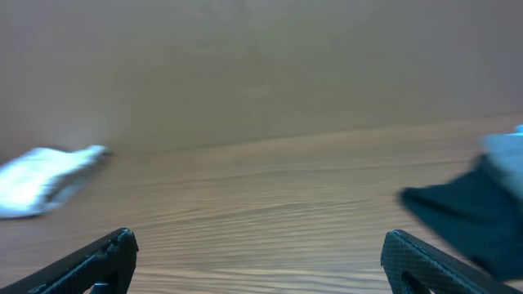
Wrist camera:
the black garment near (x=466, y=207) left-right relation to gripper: right
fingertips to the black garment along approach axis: 194 millimetres
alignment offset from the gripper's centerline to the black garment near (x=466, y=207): right 255 millimetres, then down 133 millimetres
